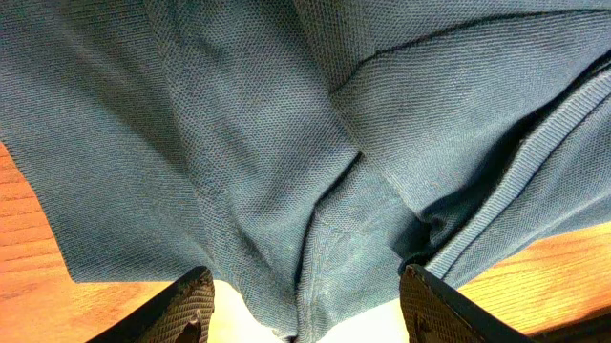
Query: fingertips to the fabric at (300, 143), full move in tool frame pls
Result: 0.2 cm left, 2.7 cm up, 4.9 cm forward
